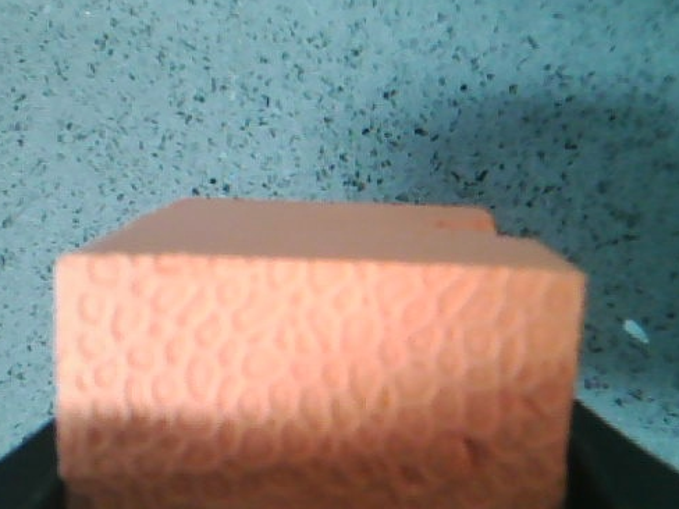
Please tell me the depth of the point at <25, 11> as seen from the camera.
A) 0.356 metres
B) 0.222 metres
B
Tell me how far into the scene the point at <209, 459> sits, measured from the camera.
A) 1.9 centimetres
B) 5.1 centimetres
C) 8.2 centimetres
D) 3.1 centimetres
C
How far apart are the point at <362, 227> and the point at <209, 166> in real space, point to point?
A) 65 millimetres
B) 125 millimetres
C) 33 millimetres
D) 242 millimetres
B
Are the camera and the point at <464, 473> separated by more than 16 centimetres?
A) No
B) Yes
A
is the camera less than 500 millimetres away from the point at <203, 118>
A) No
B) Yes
B
